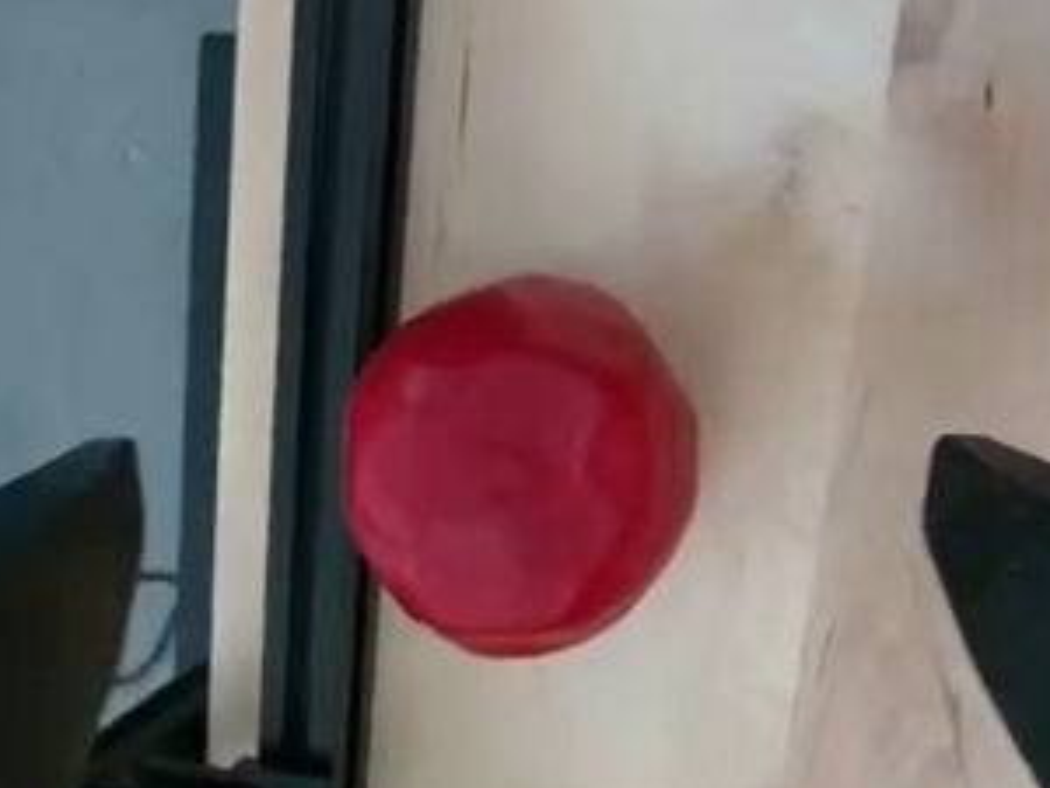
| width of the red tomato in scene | 6 cm. |
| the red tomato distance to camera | 18 cm. |
